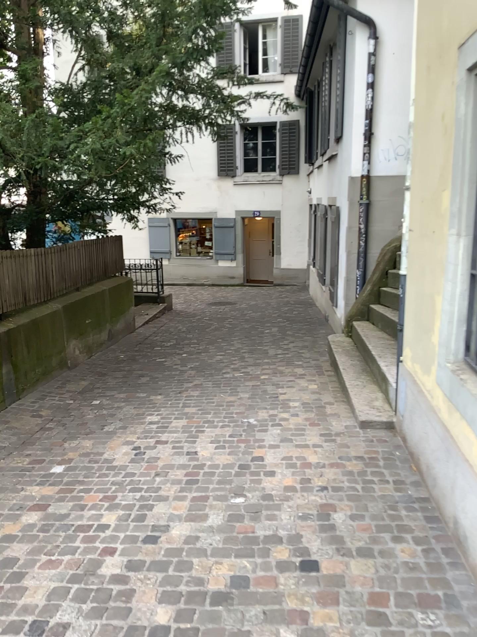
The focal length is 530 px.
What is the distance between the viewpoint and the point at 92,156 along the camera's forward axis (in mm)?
4430

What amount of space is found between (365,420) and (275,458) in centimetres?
89

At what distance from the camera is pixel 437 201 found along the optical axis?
2.90 m

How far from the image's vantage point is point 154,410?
4.62m

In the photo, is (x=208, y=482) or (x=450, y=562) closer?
(x=450, y=562)

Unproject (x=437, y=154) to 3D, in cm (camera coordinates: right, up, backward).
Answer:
(109, 86, -290)

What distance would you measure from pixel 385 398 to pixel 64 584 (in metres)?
2.96

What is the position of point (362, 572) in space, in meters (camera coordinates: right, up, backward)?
(0.55, -1.14, -2.32)

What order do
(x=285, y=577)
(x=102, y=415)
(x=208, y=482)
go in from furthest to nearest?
(x=102, y=415)
(x=208, y=482)
(x=285, y=577)

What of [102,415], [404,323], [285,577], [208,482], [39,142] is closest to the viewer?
[285,577]

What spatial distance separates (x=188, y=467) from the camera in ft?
11.4

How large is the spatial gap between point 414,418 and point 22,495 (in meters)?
2.44

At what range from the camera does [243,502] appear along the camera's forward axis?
2994mm

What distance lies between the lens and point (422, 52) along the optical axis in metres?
3.20

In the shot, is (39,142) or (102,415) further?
(102,415)

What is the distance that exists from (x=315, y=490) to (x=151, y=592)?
1157 millimetres

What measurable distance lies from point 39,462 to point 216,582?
1.86 metres

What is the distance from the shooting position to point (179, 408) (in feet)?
15.3

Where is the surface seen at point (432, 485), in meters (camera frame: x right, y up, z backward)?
(1.04, -0.92, -2.82)

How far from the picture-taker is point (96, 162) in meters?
4.53

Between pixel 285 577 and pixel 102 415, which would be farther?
pixel 102 415

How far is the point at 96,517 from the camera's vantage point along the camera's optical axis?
2.91 metres

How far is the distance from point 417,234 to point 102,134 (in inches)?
102
